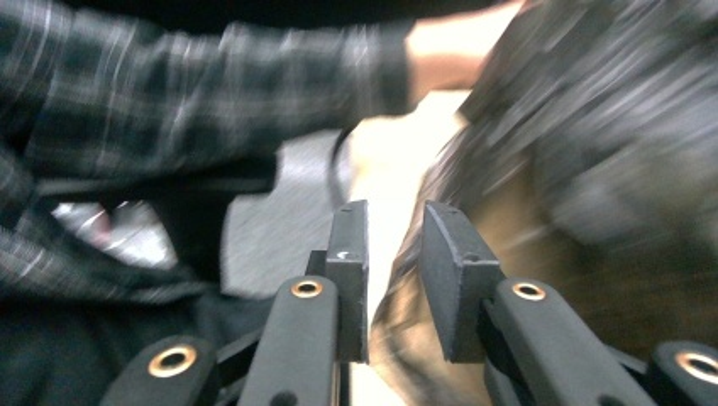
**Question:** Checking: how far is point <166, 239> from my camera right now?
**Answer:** roughly 443 mm

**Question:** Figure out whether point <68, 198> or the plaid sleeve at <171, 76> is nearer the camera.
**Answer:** the plaid sleeve at <171, 76>

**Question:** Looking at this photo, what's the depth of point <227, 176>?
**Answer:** roughly 374 mm

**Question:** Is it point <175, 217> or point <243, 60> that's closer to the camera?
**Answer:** point <243, 60>

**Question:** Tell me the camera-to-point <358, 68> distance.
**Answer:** roughly 295 mm

